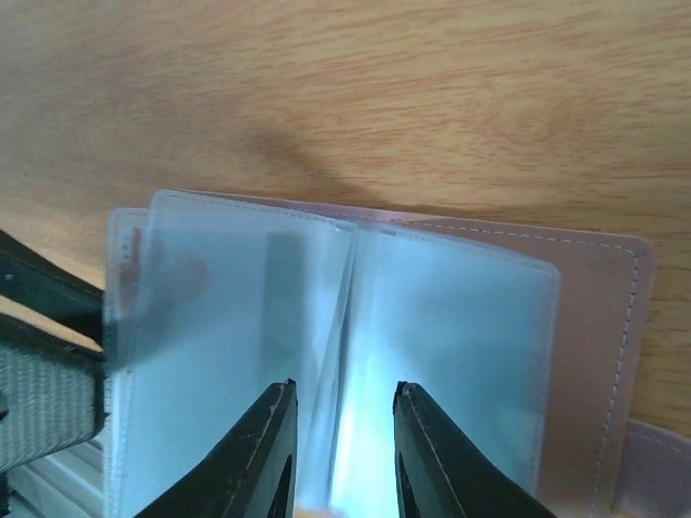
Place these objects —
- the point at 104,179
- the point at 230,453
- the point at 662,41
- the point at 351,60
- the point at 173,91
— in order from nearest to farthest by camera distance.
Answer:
the point at 230,453 → the point at 662,41 → the point at 351,60 → the point at 173,91 → the point at 104,179

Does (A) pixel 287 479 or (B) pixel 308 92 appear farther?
(B) pixel 308 92

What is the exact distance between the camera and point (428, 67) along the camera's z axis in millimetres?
114

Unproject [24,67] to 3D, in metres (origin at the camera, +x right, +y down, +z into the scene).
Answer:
(-0.172, -0.102, 0.227)

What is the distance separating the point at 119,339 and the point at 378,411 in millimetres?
75

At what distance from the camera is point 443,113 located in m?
0.113

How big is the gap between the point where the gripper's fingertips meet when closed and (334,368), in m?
0.036

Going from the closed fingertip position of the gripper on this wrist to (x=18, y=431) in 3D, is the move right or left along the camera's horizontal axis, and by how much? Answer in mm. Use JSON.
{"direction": "left", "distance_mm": 61}

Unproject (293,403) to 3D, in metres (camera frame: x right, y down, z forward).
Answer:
(-0.010, 0.031, 0.089)

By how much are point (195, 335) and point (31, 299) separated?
51 mm

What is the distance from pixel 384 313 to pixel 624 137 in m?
0.072

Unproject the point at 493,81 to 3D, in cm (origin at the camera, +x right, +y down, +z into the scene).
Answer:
(3.8, -4.4, 10.5)

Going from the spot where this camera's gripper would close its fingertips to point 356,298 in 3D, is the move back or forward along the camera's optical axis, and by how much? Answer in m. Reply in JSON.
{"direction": "forward", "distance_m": 0.030}

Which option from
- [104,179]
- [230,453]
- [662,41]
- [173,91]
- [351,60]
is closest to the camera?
[230,453]

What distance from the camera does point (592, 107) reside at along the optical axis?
95 mm

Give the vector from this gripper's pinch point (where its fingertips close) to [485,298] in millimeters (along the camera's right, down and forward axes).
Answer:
(36, -23, 12)

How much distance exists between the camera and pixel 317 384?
0.436 feet

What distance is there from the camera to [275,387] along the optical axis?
0.089 metres

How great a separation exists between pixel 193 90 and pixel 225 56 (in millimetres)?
19

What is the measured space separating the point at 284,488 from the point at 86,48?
211mm

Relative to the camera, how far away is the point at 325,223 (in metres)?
0.129

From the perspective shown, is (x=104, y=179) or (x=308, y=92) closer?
(x=308, y=92)

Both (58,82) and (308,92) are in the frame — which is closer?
(308,92)

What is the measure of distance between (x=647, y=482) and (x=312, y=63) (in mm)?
142

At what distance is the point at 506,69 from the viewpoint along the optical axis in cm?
10.4

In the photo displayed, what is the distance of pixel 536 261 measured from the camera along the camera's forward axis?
10.3cm

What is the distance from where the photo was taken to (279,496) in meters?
0.083
